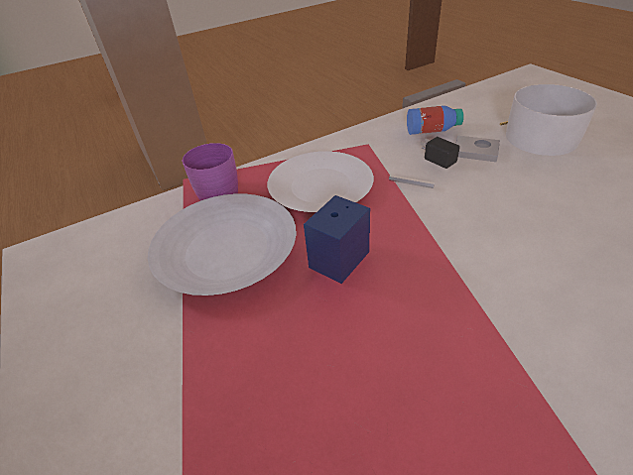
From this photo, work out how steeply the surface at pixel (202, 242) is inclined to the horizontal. 0 deg
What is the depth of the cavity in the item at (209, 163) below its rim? 0.07 m
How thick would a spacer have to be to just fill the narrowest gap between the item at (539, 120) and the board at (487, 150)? 0.02 m
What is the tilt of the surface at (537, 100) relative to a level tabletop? 89 deg
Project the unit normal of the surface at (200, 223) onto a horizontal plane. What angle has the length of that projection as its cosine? 65 deg
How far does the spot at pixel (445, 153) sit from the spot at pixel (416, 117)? 0.11 m
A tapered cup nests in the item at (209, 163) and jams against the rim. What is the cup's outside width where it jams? 0.07 m
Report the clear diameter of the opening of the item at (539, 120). 0.12 m
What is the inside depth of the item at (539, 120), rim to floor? 0.07 m
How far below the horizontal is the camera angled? 42 deg
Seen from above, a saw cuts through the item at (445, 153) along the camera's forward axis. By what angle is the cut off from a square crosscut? 49 deg
